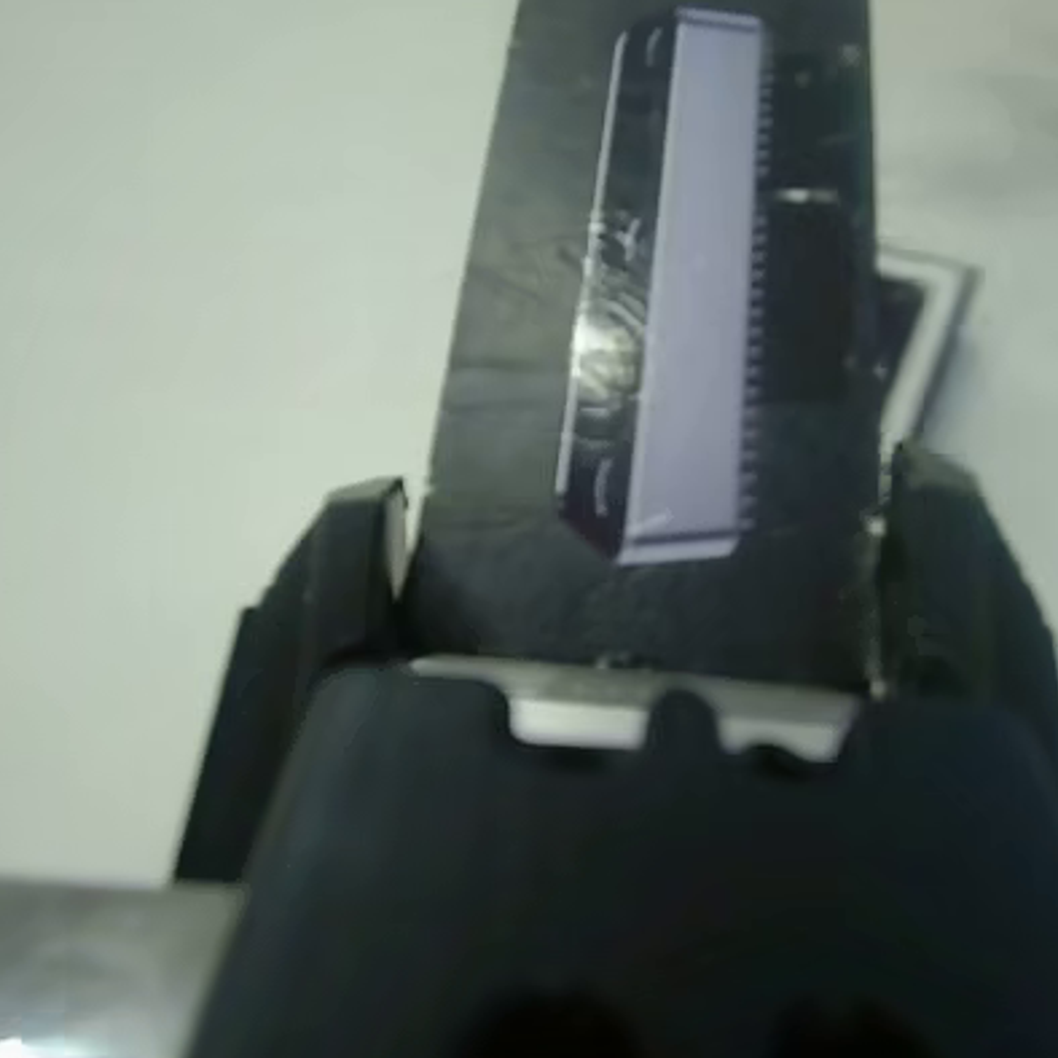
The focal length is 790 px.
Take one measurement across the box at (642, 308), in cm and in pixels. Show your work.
Real size ≈ 5.7 cm
Edges: (462, 293), (876, 329)
Apparent size = √((876 − 462)² + (329 − 293)²) = 416 px
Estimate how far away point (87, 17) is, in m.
0.398
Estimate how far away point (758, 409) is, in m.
0.102
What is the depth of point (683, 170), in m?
0.117
